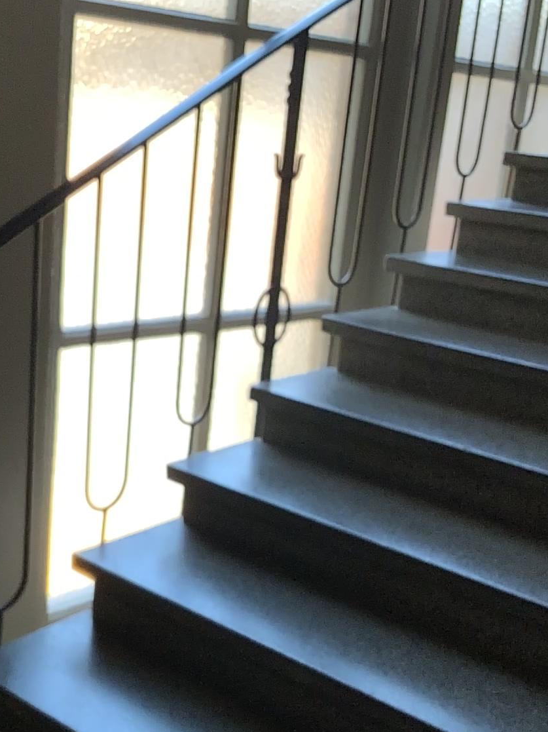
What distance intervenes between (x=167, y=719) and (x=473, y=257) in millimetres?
1939

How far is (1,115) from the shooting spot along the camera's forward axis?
236cm

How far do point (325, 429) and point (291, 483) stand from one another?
0.18 meters

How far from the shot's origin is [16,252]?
2.46m

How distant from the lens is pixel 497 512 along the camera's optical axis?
2466 mm

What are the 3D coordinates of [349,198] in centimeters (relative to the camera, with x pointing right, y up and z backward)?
(27, 60, -382)

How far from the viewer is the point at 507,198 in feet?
11.8

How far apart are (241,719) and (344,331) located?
1.27 meters

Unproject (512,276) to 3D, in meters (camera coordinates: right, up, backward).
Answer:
(0.69, 0.26, -3.13)

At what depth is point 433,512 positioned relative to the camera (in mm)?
2507

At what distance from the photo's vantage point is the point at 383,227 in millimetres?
3804

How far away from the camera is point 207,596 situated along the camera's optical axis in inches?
90.9

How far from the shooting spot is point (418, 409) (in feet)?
9.14

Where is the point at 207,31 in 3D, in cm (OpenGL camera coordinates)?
(-19, 97, -312)

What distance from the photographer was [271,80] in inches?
131
